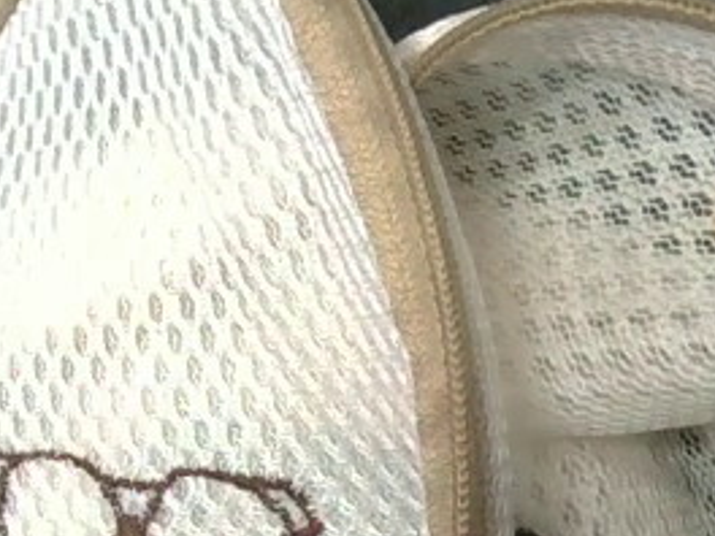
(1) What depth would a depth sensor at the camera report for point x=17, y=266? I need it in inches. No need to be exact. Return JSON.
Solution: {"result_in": 7}
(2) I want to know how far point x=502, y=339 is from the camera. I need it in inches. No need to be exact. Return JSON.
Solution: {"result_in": 5}
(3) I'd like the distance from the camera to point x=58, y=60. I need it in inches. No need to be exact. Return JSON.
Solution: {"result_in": 7}
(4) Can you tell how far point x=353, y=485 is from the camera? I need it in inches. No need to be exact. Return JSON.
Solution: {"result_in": 6}
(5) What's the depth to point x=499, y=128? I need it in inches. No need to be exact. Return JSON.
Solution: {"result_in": 5}
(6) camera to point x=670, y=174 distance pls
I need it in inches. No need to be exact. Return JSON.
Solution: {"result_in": 5}
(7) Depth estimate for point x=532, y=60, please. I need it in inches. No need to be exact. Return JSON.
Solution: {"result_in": 5}
